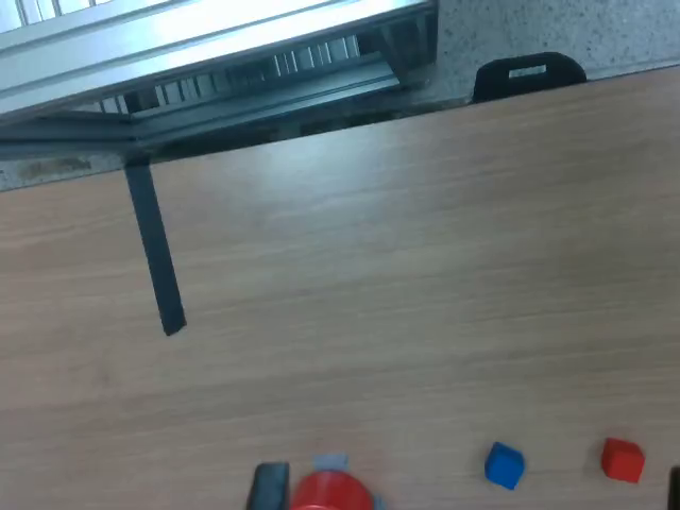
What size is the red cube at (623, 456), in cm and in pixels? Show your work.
Real size ~ 3.2 cm
Endpoints: (618, 479), (627, 442)
Size in pixels = sqrt((627 - 618)**2 + (479 - 442)**2) = 38 px
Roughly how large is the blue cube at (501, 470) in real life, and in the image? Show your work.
Real size ~ 3.3 cm
Endpoints: (496, 484), (512, 449)
Size in pixels = sqrt((512 - 496)**2 + (484 - 449)**2) = 38 px
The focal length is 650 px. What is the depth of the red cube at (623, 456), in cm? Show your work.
Distance = focal length * real size / size in pixels = 650 * 3.2 / 38 = 54.7 cm
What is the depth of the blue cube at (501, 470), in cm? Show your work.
Distance = focal length * real size / size in pixels = 650 * 3.3 / 38 = 56.4 cm
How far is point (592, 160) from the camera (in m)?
0.528
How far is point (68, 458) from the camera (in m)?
0.653
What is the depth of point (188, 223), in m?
0.588
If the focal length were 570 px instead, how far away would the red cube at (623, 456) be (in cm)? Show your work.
Distance = focal length * real size / size in pixels = 570 * 3.2 / 38 = 48.0 cm
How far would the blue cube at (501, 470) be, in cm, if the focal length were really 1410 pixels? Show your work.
Distance = focal length * real size / size in pixels = 1410 * 3.3 / 38 = 122.4 cm
